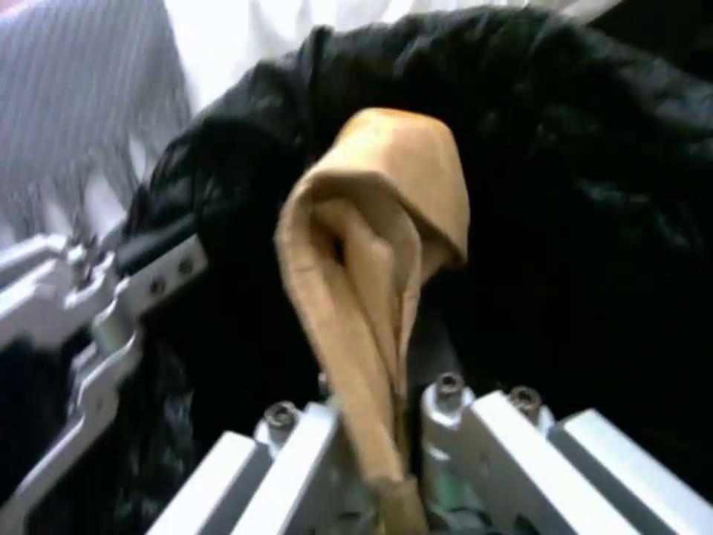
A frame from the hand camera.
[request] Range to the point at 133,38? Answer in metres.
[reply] 0.392m.
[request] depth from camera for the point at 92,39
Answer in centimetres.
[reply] 38.5cm.
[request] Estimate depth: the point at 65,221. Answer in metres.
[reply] 0.393m.
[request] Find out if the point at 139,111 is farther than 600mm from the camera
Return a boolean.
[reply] False
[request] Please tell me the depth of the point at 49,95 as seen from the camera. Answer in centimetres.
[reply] 37.8cm.
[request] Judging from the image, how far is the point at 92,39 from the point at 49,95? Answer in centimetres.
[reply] 6.2cm.
